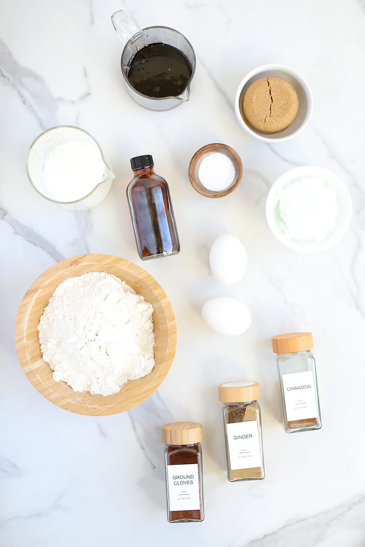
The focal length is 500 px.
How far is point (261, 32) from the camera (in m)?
0.600
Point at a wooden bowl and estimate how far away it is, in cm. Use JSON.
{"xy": [45, 370], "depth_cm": 53.7}
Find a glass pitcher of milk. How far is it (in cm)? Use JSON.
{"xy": [69, 168], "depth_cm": 53.5}
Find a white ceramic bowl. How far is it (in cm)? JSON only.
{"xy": [340, 204], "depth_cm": 55.8}
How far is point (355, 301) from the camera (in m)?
0.605
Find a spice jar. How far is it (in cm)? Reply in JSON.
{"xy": [184, 471], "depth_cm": 55.0}
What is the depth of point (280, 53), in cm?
60.0
